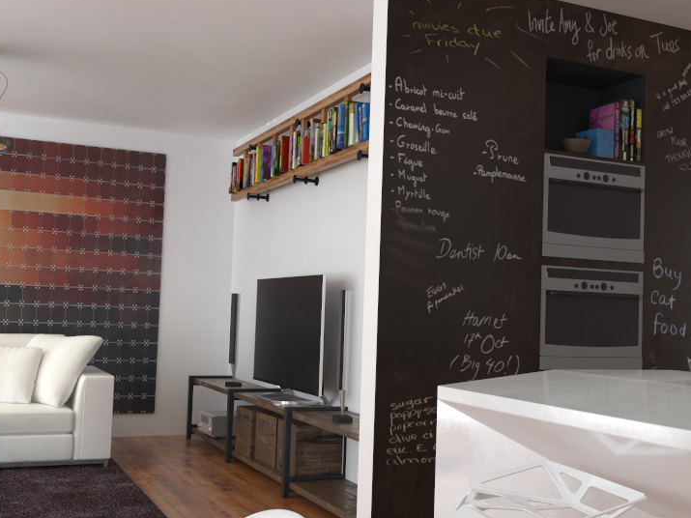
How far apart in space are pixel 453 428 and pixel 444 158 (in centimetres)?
171

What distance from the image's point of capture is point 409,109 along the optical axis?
11.7 feet

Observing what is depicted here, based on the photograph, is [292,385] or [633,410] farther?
[292,385]

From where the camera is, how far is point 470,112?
12.1 feet

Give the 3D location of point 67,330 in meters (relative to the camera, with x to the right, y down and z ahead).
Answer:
(-2.19, 0.57, 6.78)

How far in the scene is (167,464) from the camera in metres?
5.76

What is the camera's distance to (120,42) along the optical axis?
478cm

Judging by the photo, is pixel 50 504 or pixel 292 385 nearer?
pixel 50 504

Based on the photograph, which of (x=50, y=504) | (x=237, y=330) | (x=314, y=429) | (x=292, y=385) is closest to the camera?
(x=50, y=504)

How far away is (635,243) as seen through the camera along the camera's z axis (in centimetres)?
401

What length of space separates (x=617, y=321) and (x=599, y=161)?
743mm

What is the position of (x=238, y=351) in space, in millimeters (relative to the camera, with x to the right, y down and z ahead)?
(-881, 758, 7050)

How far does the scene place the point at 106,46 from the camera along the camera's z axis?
4878 millimetres

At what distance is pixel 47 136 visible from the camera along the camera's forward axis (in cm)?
680

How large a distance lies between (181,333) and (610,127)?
424 cm

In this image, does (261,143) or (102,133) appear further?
(102,133)

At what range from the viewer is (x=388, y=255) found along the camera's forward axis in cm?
349

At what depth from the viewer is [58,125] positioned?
6838 mm

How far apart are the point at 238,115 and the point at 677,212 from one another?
3459mm

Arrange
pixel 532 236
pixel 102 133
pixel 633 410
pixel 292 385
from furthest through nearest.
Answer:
pixel 102 133 → pixel 292 385 → pixel 532 236 → pixel 633 410

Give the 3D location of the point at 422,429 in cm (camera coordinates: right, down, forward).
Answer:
(32, 70, 352)

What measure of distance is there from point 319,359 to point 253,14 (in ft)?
6.33

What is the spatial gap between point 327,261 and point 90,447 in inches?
75.1
